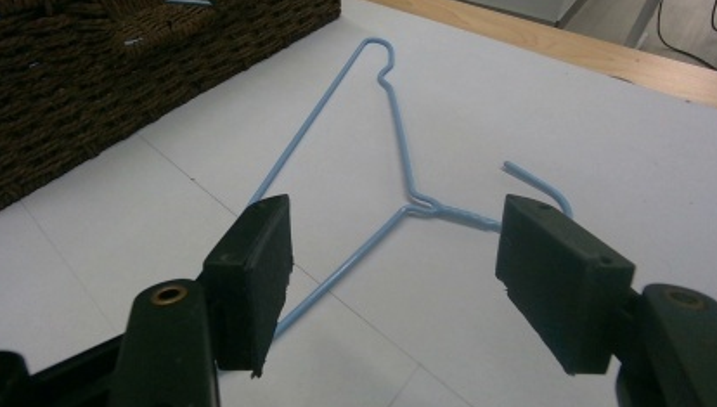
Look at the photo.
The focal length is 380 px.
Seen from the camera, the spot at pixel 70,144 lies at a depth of 27.6 cm.
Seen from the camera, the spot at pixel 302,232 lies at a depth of 23.8 cm.
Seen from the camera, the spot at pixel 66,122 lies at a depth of 27.1 cm.
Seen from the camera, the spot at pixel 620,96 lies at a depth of 30.3 cm.
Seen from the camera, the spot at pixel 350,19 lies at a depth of 41.1 cm.
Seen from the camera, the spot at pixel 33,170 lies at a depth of 26.6 cm.
